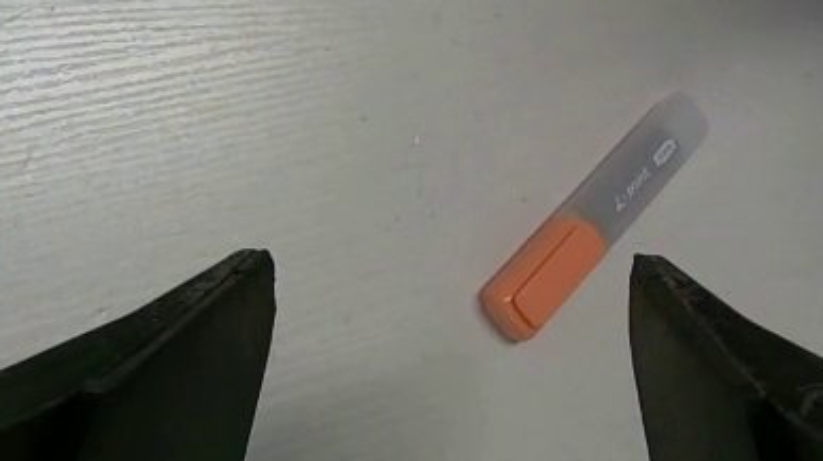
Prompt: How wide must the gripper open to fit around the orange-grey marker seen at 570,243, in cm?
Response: 2.3 centimetres.

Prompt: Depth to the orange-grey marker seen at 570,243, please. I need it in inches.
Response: 11.4 inches.

